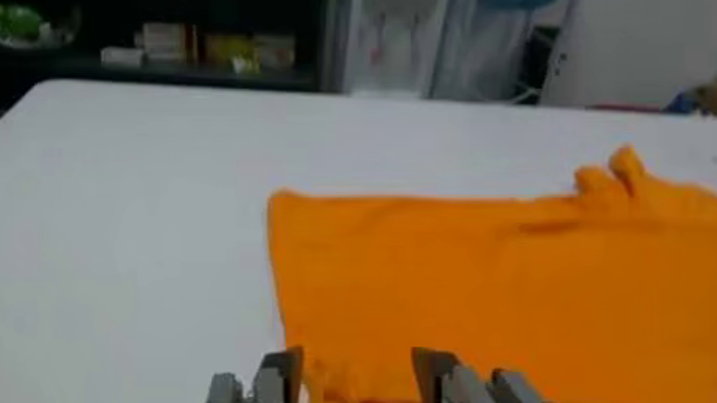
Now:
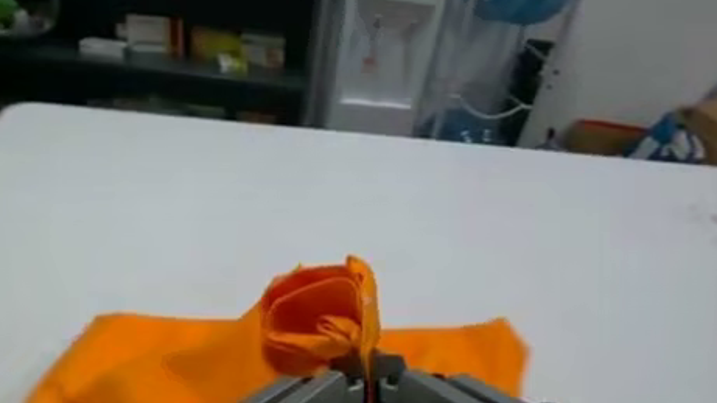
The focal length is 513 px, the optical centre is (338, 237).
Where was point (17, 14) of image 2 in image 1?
[42, 28]
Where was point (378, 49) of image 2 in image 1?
[385, 40]
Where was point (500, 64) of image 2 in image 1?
[508, 53]
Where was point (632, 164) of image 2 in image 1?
[632, 117]
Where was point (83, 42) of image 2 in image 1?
[104, 51]
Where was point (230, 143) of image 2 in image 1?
[242, 109]
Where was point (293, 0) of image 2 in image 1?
[301, 1]
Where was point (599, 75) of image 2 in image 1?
[609, 58]
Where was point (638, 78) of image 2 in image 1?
[649, 59]
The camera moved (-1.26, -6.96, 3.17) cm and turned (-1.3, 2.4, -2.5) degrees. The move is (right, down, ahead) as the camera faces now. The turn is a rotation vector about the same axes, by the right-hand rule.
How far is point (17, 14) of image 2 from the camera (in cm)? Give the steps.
Match in image 1: (42, 28)
Lens distortion: small
With the camera's turn undone = (42, 28) rotated by (1.3, -2.4, 2.5) degrees = (20, -5)
Disparity in y = -5 - 14 = -19 px
Pixels from centre = -5 - 237 = -242 px
Depth = (focal length · move down - pixels from centre · move ahead) / disparity = (513 · (-6.96) - (-242) · 3.17) / (-19) = (-3570.48 - (-767.14)) / (-19) = -2803.34 / (-19) = 147.5 cm
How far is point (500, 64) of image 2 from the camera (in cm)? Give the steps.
Match in image 1: (508, 53)
Lens distortion: small
With the camera's turn undone = (508, 53) rotated by (1.3, -2.4, 2.5) degrees = (494, 49)
Disparity in y = 49 - 64 = -15 px
Pixels from centre = 49 - 237 = -188 px
Depth = (focal length · move down - pixels from centre · move ahead) / disparity = (513 · (-6.96) - (-188) · 3.17) / (-15) = (-3570.48 - (-595.96)) / (-15) = -2974.52 / (-15) = 198.3 cm
